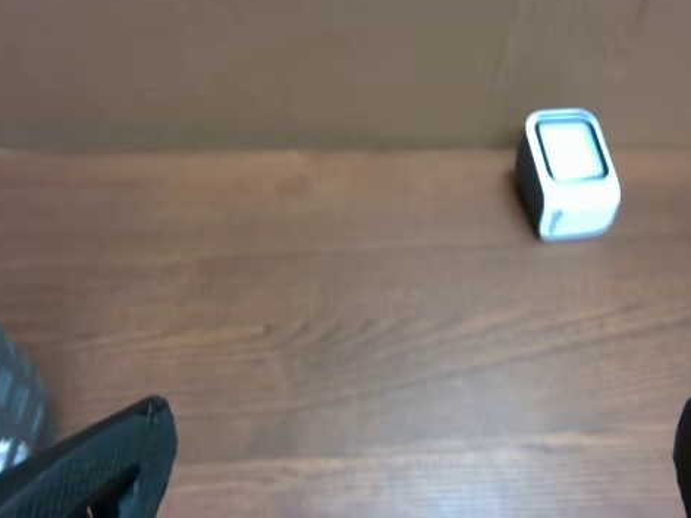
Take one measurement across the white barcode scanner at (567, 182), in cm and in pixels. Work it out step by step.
Actual size ≈ 14.9 cm
Endpoints: (543, 110), (585, 237)
Size in the image = √((585 − 543)² + (237 − 110)²) = 134 px
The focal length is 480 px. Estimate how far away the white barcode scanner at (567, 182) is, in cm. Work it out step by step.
Depth = focal length × actual size / size in the image = 480 × 14.9 / 134 = 53.4 cm
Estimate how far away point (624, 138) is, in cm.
65.0
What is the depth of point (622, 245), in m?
0.540
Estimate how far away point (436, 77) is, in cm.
55.5
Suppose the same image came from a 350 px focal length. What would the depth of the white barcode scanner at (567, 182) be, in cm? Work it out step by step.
Depth = focal length × actual size / size in the image = 350 × 14.9 / 134 = 38.9 cm
